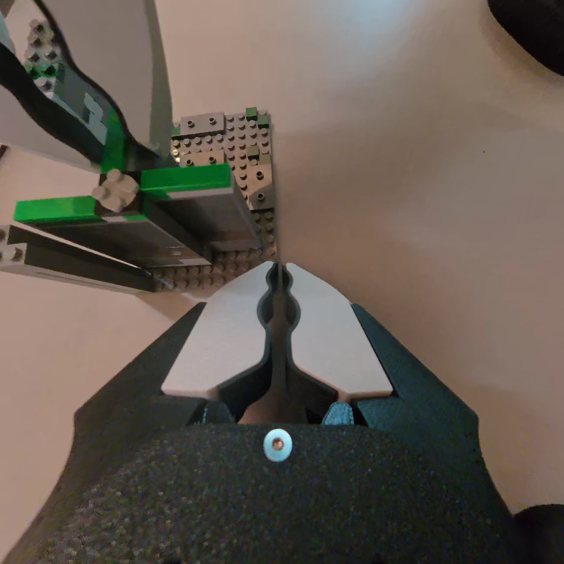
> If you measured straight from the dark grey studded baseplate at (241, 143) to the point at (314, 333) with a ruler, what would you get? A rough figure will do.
15 centimetres
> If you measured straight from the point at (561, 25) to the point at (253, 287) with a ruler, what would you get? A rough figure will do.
25 centimetres
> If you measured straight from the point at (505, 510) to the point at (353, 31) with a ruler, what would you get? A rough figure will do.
27 centimetres
